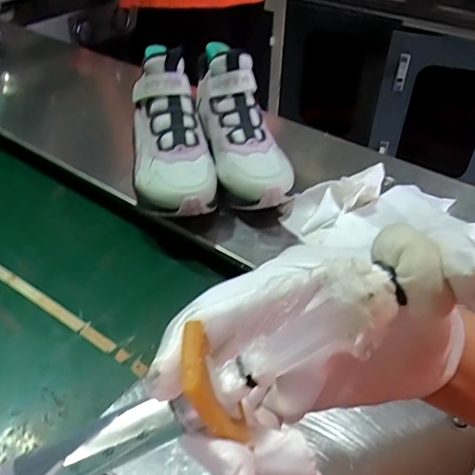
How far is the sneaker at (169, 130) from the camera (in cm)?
53.6
